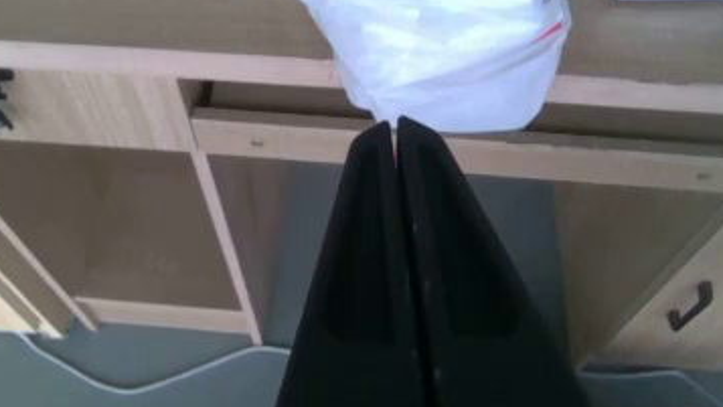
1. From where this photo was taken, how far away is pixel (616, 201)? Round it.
93 cm.
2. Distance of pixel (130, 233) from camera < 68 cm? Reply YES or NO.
NO.
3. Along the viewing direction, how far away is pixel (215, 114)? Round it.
56 cm.
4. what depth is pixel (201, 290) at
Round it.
101 cm.
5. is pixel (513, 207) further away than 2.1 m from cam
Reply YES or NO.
NO.
